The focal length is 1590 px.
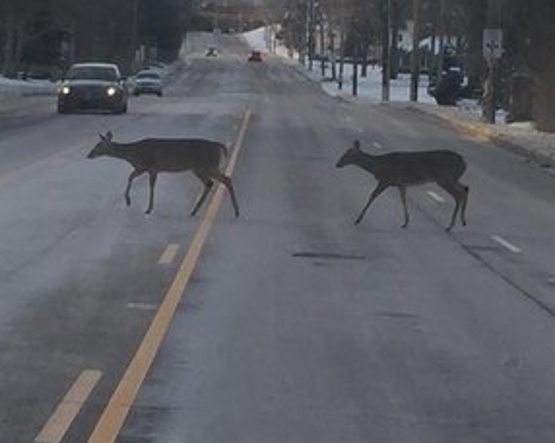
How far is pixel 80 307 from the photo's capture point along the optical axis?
12.4m

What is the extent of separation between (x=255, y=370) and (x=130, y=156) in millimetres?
10540

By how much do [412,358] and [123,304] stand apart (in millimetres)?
3006

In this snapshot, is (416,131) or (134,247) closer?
(134,247)

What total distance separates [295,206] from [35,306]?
986 cm

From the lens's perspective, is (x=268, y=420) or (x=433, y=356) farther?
(x=433, y=356)

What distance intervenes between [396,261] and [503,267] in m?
1.09

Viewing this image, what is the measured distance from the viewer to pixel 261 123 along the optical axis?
49595mm

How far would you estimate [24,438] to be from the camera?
26.0 ft

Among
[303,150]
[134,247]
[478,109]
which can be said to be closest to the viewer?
[134,247]

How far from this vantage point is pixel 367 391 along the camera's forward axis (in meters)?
9.38

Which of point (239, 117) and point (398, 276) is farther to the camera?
point (239, 117)

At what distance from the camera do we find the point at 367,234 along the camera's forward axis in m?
18.8

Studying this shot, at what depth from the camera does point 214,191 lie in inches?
935

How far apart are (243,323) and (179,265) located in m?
3.46

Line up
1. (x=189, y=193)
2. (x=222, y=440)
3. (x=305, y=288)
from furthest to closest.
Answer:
1. (x=189, y=193)
2. (x=305, y=288)
3. (x=222, y=440)

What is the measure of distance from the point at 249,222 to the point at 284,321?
7629 mm

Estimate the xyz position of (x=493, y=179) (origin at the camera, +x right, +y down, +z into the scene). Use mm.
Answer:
(4054, -782, 29737)

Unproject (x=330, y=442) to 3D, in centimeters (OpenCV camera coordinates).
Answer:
(27, 111, 800)

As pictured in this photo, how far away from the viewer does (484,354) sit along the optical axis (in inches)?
426

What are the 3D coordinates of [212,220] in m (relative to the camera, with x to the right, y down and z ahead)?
(-0.80, -0.01, 19.67)

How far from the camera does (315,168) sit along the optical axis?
1173 inches

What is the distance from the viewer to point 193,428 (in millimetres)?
8255
